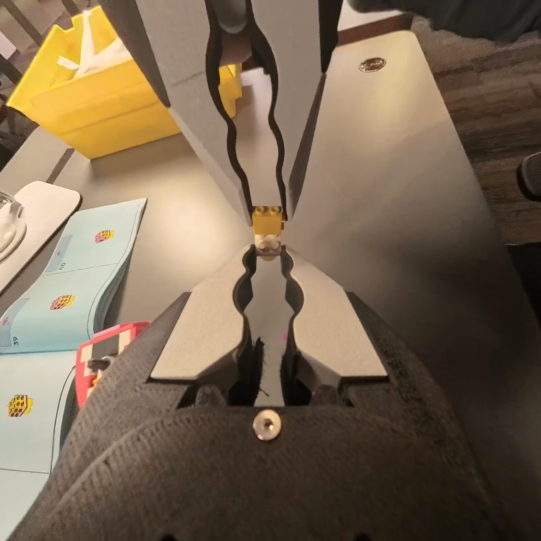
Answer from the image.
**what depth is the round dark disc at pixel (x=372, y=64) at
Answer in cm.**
Somewhere near 32.0 cm.

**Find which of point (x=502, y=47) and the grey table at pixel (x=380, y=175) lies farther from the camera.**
I'd go with point (x=502, y=47).

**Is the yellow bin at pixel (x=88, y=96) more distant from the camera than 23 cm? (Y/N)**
Y

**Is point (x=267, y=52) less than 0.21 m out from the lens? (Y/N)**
Y

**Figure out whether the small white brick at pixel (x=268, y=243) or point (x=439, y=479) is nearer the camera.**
Point (x=439, y=479) is nearer.

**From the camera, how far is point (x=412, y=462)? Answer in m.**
Approximately 0.045 m.

